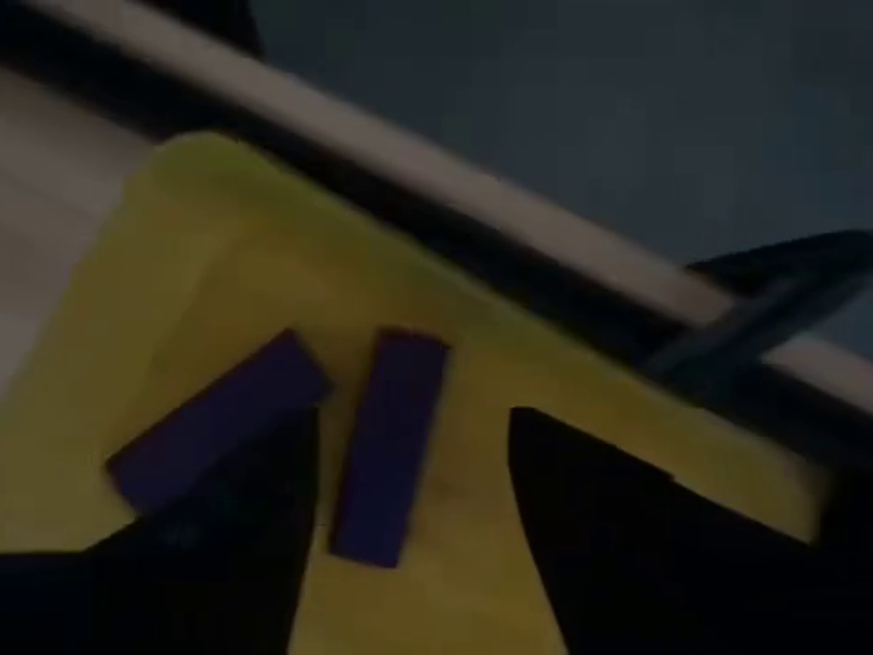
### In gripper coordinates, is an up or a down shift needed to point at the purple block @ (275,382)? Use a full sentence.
In the tool frame, pointing straight at the purple block @ (275,382) requires the gripper to move down.

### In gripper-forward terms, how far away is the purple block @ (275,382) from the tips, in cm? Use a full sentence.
The forward distance from the fingertips along the gripper's pointing direction to the purple block @ (275,382) is 7.4 cm.

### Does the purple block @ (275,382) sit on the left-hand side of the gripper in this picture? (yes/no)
yes

